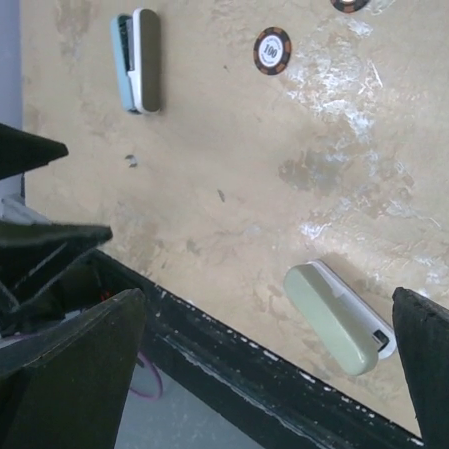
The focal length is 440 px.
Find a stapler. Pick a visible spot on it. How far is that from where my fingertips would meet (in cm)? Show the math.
Where the fingertips would meet: at (263, 323), depth ≈ 14.8 cm
Stapler: at (135, 29), depth ≈ 44.2 cm
Ahead = object depth - fingertip depth = 44.2 - 14.8 = 29.4 cm
Right of the fingertips ≈ -13.5 cm
Down from the fingertips ≈ -24.8 cm
Distance = √(ahead² + right² + down²) = √(29.4² + (-13.5)² + (-24.8)²) = 40.8 cm
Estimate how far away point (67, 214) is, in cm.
65.0
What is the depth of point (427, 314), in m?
0.118
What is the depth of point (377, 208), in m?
0.353
